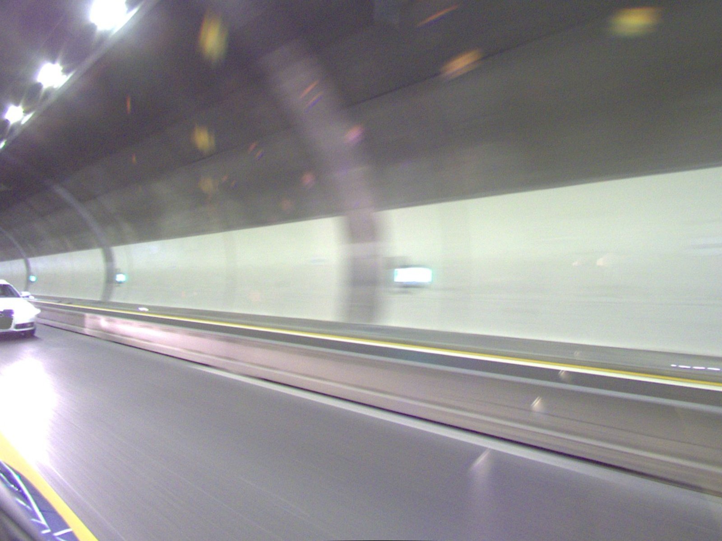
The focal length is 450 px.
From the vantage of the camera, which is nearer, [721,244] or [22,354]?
[721,244]

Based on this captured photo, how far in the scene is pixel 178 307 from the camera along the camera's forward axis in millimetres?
19779

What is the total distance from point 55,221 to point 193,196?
17.0 m

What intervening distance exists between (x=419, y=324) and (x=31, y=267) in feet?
133

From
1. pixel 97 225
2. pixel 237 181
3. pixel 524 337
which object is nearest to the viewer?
pixel 524 337

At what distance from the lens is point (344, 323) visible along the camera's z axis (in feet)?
40.5

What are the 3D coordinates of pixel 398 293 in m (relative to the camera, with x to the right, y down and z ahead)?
(0.97, 0.58, 11.54)

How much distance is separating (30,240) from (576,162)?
3997cm

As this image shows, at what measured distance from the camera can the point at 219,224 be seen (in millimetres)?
17259

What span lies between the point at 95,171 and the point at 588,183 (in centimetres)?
2005

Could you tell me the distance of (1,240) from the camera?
137ft

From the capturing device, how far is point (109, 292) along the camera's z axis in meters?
25.9

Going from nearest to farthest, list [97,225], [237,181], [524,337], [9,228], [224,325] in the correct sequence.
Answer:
1. [524,337]
2. [224,325]
3. [237,181]
4. [97,225]
5. [9,228]

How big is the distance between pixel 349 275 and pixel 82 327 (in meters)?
7.07

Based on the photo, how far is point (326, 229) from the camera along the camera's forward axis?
527 inches

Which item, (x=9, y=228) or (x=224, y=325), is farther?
(x=9, y=228)

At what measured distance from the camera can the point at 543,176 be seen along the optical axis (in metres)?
8.70

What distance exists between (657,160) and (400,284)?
243 inches

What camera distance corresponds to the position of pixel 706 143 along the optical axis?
270 inches

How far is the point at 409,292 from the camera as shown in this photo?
11339mm

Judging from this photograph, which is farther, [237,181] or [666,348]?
[237,181]

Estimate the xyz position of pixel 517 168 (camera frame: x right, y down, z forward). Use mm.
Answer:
(3189, -2018, 9009)

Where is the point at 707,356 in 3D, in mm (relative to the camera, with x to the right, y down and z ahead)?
(5441, 1321, 6810)
